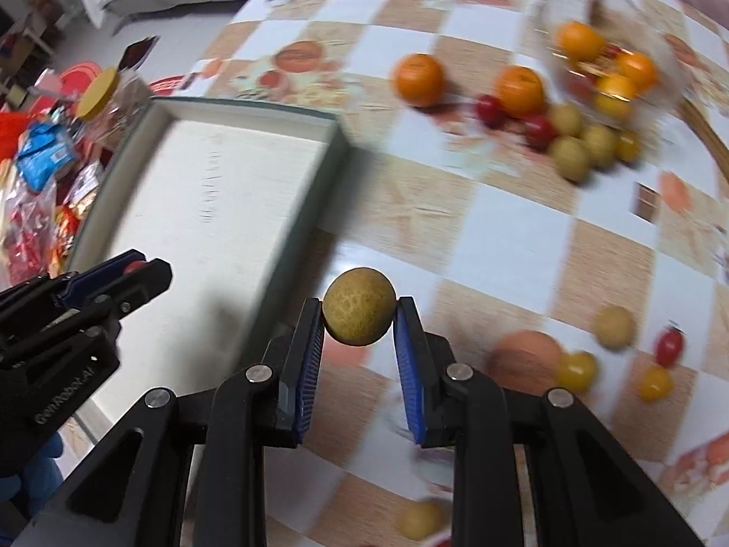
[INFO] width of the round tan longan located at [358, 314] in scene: 25 mm
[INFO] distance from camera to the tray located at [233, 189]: 238 mm
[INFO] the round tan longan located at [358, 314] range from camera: 107 mm
